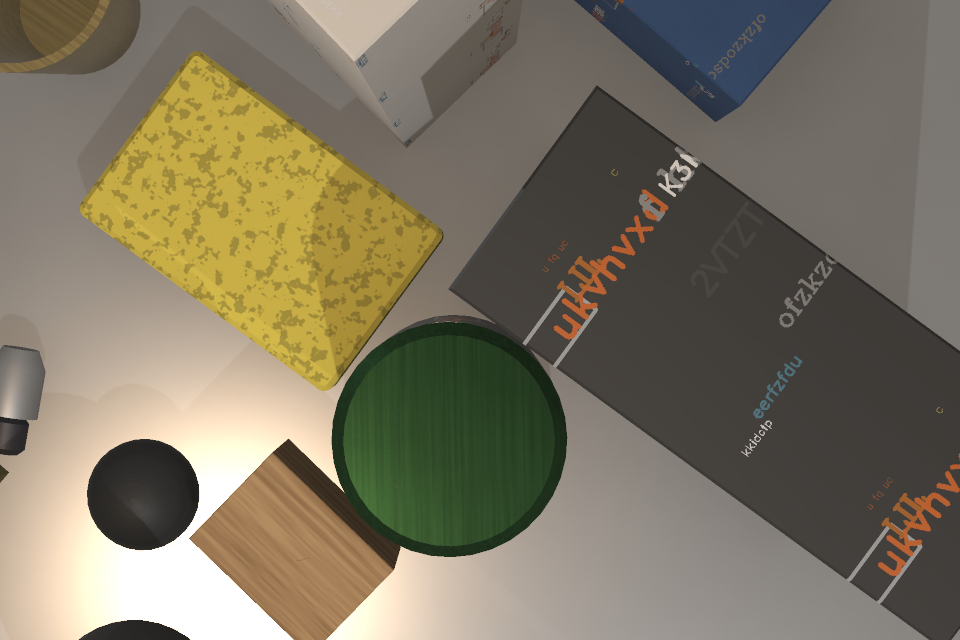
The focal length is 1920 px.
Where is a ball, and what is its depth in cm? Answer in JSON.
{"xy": [143, 494], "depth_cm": 66.9}
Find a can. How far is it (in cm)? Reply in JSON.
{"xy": [449, 437], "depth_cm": 59.8}
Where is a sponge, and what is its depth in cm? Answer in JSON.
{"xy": [261, 221], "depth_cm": 68.2}
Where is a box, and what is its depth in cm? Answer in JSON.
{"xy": [738, 353], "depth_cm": 48.5}
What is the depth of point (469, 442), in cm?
59.8
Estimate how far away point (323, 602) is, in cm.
65.5
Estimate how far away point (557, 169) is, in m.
0.484
